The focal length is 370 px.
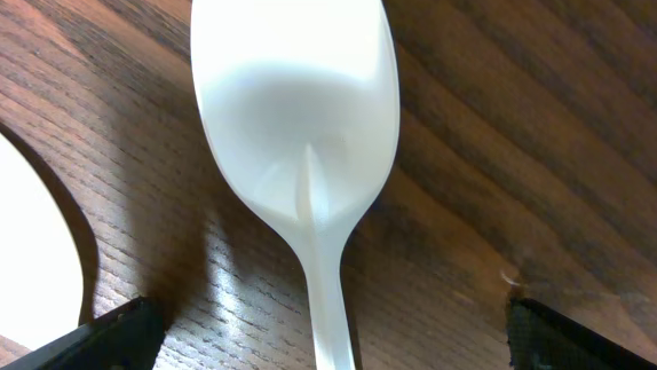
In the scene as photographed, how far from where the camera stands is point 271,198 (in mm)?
77

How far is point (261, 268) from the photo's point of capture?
92mm

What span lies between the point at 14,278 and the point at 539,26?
13.5 centimetres

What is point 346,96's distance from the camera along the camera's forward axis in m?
0.07

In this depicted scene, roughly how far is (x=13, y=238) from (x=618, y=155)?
14.3 centimetres

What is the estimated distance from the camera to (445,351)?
0.328ft

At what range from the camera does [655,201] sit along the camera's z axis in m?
0.09

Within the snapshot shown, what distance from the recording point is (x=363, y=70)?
0.234ft

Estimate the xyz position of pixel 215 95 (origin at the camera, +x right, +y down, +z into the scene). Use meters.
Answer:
(-0.022, -0.017, 0.071)

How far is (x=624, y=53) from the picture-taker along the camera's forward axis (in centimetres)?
7.7

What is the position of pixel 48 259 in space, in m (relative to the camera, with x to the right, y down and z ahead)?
(-0.068, 0.018, 0.090)

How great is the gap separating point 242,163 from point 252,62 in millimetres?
20

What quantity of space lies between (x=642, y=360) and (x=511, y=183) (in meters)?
0.04

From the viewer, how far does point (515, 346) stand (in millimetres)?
91

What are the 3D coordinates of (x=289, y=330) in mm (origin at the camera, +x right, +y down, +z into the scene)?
(-10, 38, 98)

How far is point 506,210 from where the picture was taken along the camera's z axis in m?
0.09

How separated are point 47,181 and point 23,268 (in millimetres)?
24

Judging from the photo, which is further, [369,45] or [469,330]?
[469,330]

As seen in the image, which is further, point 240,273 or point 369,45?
point 240,273

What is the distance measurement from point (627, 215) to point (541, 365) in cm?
4.2
